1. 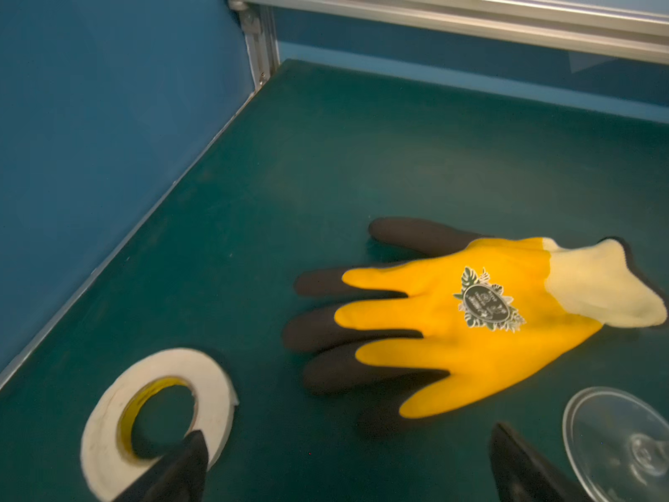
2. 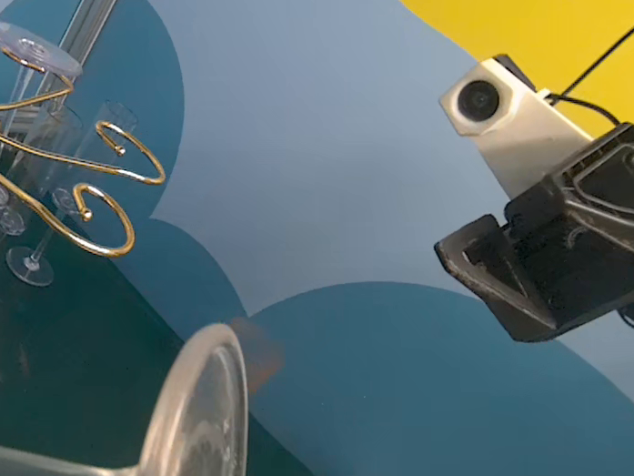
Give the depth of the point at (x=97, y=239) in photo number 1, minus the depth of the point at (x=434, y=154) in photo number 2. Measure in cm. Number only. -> -53.7
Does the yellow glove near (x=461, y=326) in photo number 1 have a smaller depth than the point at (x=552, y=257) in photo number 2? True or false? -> true
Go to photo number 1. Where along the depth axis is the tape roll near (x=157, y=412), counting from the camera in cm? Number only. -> 15.9
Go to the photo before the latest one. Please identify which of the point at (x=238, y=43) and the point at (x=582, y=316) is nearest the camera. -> point at (x=582, y=316)
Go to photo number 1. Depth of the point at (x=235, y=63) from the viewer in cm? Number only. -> 41.4
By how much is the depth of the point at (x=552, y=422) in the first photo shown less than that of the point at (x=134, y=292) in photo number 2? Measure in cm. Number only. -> 69.7
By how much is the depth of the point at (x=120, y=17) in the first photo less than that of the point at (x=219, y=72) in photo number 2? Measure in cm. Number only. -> 57.0
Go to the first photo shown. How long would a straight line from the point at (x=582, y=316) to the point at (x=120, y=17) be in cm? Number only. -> 42.4
